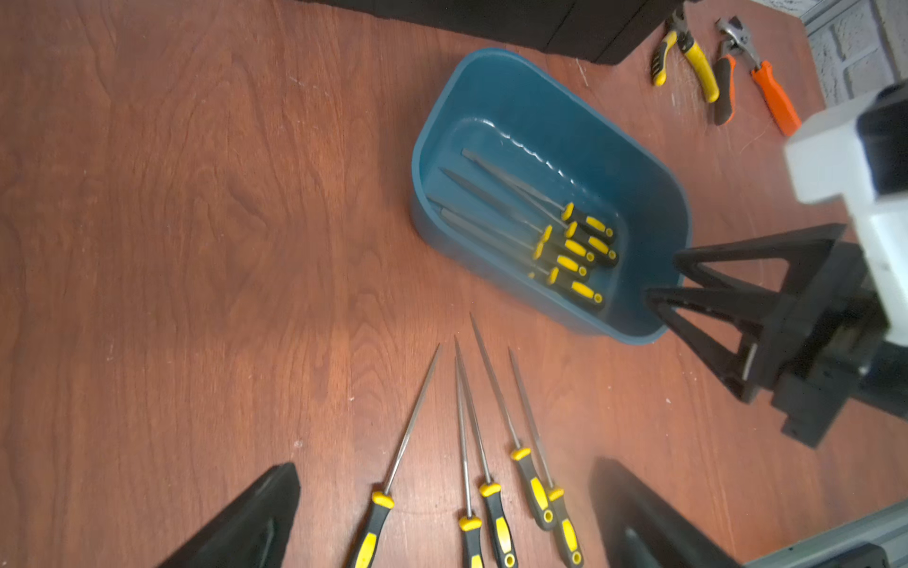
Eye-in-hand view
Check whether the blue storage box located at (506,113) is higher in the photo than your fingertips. Yes.
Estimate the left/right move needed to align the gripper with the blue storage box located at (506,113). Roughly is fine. Looks like 55 mm right.
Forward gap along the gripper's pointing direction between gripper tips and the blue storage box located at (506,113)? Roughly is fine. Around 280 mm forward.
